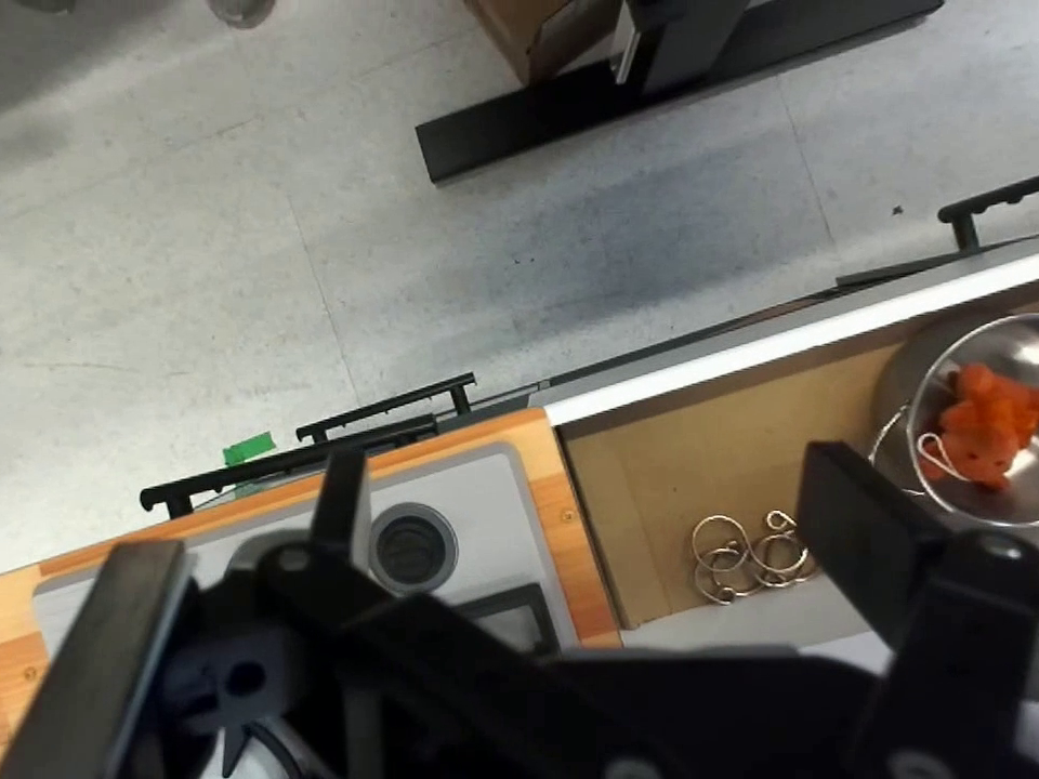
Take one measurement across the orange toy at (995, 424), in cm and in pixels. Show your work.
Physical size ≈ 6.0 cm
Edge pixels: (971, 479), (1016, 381)
Apparent size = √((1016 − 971)² + (479 − 381)²) = 108 px
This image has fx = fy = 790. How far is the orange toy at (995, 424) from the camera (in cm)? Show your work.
Distance from the camera = focal length × physical size ÷ apparent size = 790 × 6.0 ÷ 108 = 43.9 cm
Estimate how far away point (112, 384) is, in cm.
106.0
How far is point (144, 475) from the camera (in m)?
1.06
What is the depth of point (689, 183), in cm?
96.1
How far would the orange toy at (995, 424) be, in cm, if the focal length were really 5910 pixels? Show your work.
Distance from the camera = focal length × physical size ÷ apparent size = 5910 × 6.0 ÷ 108 = 328.3 cm
